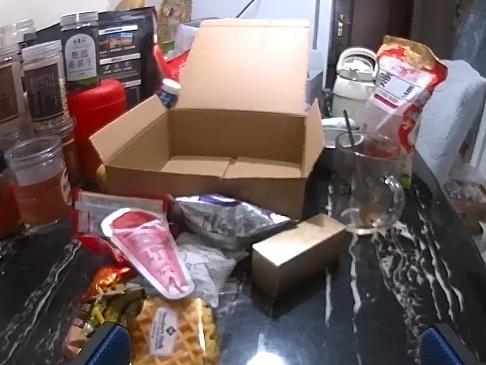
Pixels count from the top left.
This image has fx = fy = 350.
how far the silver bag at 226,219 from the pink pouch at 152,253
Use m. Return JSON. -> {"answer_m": 0.079}
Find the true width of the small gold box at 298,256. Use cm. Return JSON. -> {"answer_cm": 5.6}
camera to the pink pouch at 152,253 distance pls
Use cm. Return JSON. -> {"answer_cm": 30.6}
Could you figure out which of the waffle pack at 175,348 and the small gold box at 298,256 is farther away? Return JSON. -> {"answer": "small gold box"}
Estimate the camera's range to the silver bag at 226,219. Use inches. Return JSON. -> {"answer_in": 13.4}
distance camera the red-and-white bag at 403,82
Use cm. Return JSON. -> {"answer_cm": 50.1}
